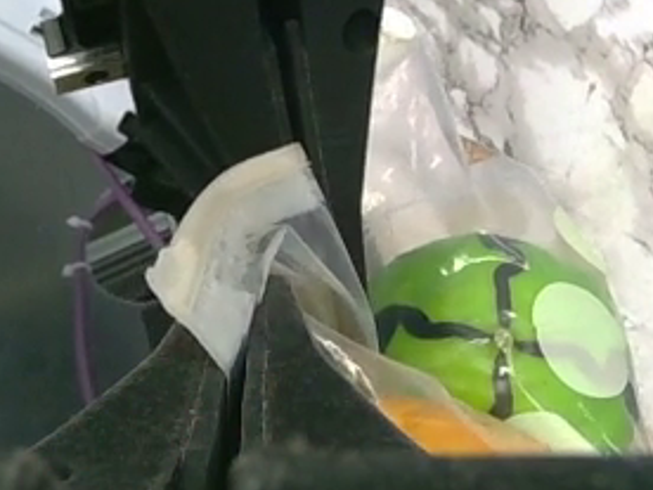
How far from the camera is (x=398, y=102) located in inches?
10.13

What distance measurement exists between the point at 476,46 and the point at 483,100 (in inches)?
1.69

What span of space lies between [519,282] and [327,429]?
0.486 ft

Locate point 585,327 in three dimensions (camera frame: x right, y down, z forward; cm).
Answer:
(6.2, 2.0, 22.8)

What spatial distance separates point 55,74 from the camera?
21.6 centimetres

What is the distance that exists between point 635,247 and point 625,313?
0.041 meters

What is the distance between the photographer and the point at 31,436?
0.594 meters

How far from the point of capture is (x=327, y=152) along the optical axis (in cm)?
18.6

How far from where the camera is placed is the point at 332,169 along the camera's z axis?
0.616 feet

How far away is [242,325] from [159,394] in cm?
2.5

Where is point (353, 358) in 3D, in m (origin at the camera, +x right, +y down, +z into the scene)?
(0.005, 0.021, 0.178)

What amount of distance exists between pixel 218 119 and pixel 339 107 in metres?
0.024

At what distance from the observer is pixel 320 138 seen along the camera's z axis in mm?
184

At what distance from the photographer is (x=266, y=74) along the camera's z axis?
17.4 cm

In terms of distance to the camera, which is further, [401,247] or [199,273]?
[401,247]

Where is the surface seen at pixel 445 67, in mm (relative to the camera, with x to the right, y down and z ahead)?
(81, -121, 626)

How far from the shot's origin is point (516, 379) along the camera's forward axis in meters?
0.211

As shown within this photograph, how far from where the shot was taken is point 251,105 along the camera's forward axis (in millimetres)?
177

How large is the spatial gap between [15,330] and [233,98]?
0.497 m
